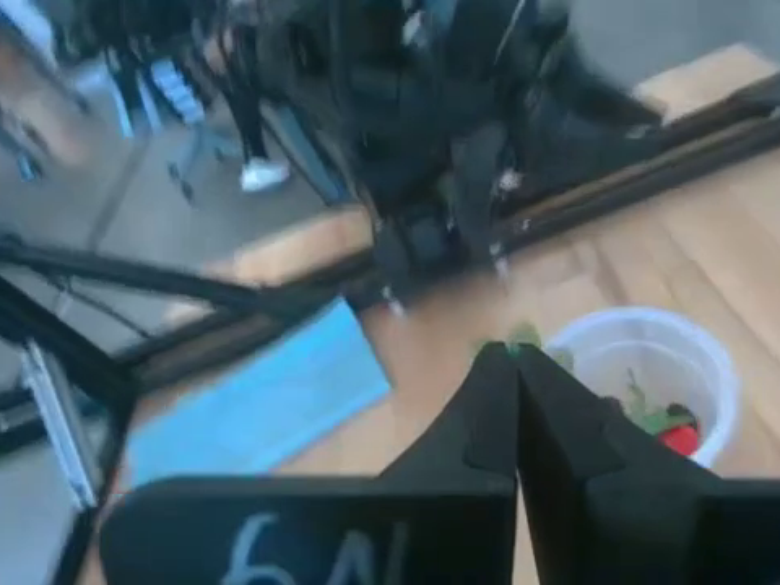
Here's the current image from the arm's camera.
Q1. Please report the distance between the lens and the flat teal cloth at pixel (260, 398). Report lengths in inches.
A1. 19.1 inches

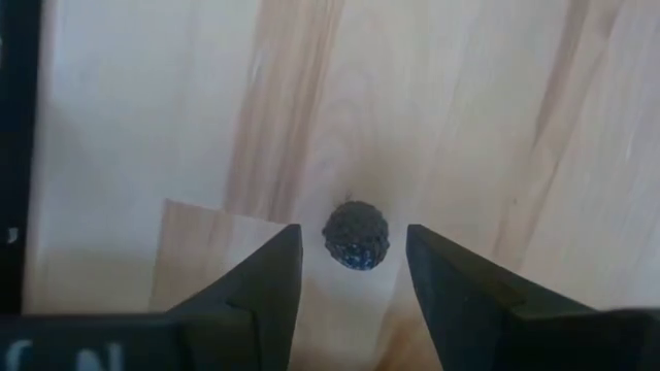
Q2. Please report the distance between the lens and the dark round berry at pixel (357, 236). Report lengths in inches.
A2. 4.4 inches

